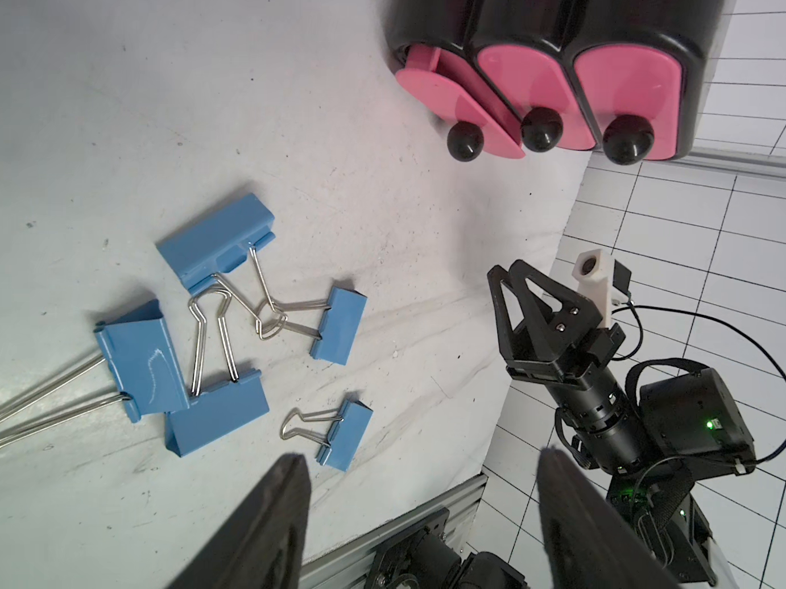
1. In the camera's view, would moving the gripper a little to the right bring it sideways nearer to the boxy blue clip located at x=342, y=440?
no
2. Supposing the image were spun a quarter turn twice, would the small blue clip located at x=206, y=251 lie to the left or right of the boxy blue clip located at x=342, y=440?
right
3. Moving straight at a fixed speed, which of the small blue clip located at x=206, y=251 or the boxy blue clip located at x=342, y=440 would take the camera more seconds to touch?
the boxy blue clip
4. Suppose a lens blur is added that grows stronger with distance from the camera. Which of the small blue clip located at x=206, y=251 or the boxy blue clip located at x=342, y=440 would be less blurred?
the small blue clip
